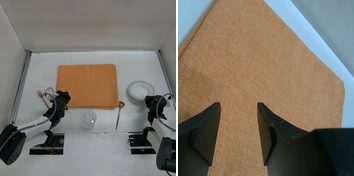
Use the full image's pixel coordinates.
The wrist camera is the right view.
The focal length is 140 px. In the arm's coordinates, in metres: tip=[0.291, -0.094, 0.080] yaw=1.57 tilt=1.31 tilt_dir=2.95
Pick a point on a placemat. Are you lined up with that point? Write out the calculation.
Placemat: at (249, 62)
Where the gripper would land, going straight down: (215, 115)
Error right in the image ≈ 0.060 m
Error up in the image ≈ 0.102 m
Image right, in the arm's axes = (cos(yaw), sin(yaw)) = (cos(1.57), sin(1.57)) = (0.001, 1.000)
Image up, in the arm's axes = (-sin(yaw), cos(yaw)) = (-1.000, 0.001)
Move = error right × image right + error up × image up = 0.060 × (0.001, 1.000) + 0.102 × (-1.000, 0.001) = (-0.102, 0.060) m
Goal = tip + move = (0.291, -0.094) + (-0.102, 0.060) = (0.189, -0.034) m
Distance to move = √((-0.102)² + 0.060²) = 0.118 m
Lined up (within 0.02 m)? 0.118 ≥ 0.02, so no
